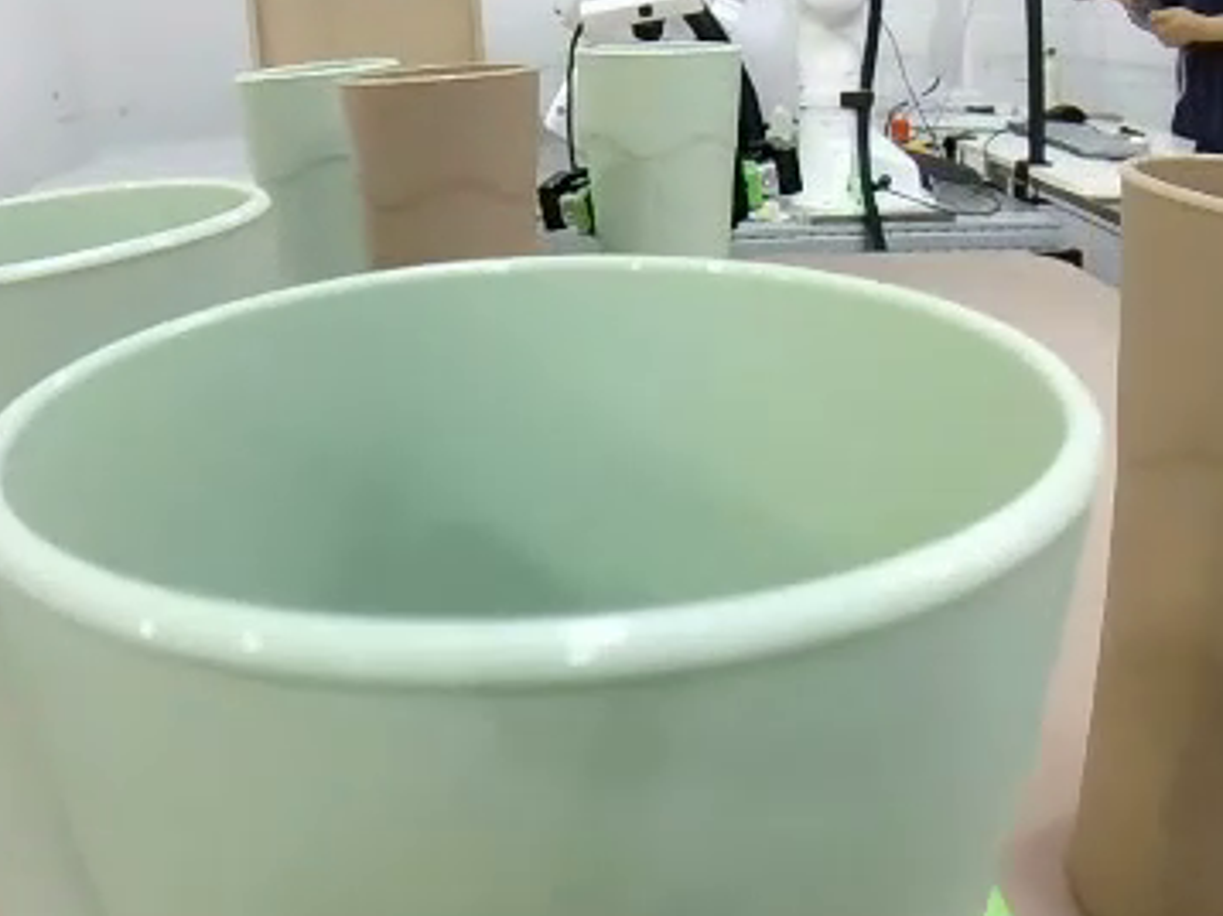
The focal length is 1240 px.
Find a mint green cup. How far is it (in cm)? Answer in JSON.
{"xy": [657, 107], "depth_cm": 59.3}
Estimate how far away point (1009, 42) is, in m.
3.012
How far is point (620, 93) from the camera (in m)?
0.595
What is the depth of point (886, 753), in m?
0.063
